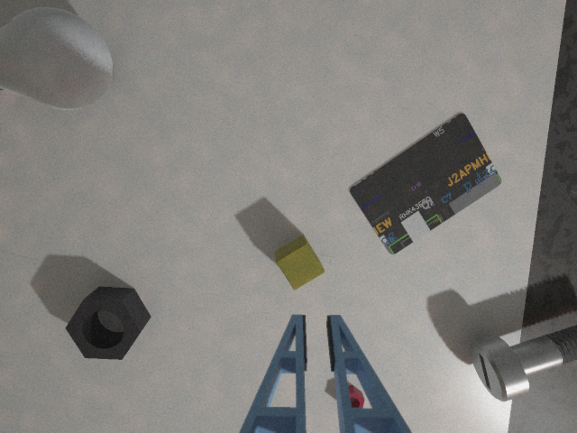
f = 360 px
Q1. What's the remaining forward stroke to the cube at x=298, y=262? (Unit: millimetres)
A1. about 63mm

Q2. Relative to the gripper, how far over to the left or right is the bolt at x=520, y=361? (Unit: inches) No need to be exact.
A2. right: 5in

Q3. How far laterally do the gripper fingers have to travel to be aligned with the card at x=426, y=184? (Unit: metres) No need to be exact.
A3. right: 0.08m

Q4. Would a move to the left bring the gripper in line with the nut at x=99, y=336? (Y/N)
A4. Y

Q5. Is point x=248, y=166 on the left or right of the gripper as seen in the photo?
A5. left

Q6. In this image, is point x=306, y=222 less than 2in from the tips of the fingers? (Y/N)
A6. N

